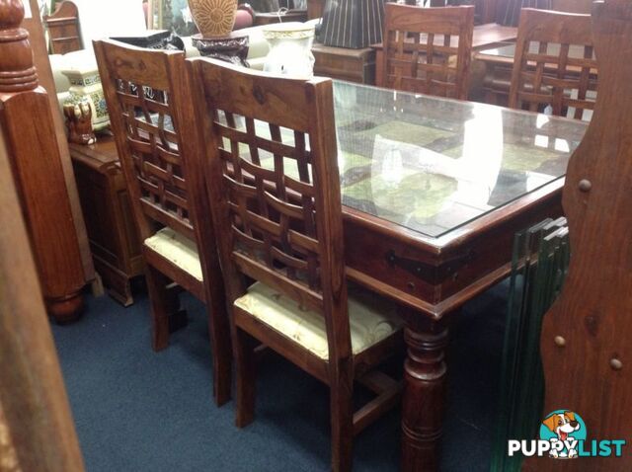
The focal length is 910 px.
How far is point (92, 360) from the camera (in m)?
3.201
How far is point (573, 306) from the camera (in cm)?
188.3
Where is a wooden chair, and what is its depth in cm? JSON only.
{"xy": [165, 189], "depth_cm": 279.6}
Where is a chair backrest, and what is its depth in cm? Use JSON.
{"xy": [276, 186], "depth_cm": 230.7}
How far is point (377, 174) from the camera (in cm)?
256.9
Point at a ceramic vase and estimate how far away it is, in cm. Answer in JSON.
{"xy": [88, 93], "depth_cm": 342.6}
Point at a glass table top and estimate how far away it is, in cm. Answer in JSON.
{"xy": [434, 155], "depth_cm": 268.8}
